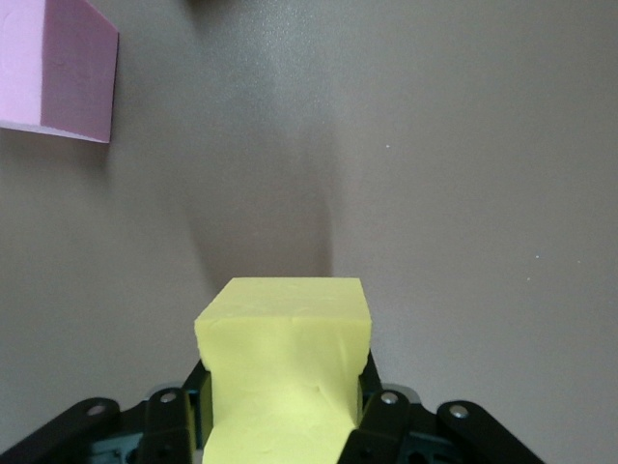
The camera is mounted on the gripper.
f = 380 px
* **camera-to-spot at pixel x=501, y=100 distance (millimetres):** 220
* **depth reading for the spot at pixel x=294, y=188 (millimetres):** 220
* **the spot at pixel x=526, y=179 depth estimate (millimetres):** 228
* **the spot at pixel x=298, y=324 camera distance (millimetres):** 131
